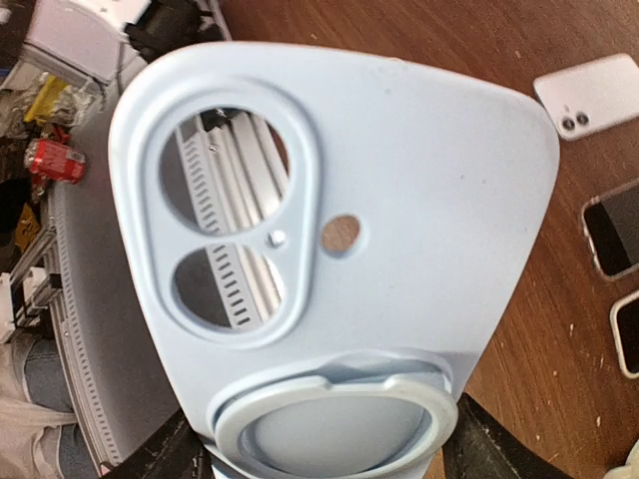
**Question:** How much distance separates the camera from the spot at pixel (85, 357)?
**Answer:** The camera is 46.2 centimetres from the spot at pixel (85, 357).

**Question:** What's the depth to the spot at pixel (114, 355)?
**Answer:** I'd estimate 43.0 centimetres.

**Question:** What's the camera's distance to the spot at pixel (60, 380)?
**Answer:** Roughly 49.6 centimetres.

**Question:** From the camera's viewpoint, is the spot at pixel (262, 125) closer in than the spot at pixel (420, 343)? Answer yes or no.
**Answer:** no

